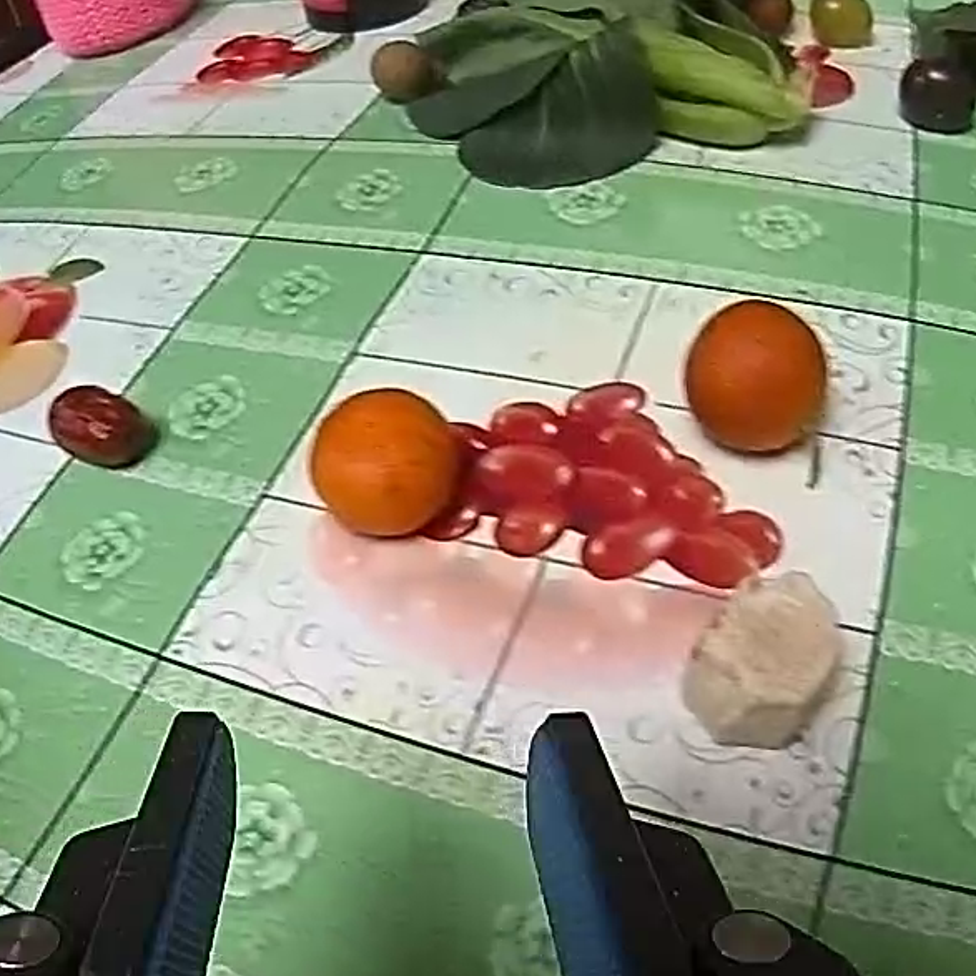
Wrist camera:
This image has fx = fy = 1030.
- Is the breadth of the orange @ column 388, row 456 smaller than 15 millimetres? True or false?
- False
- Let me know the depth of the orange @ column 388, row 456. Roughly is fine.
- Approx. 202 millimetres
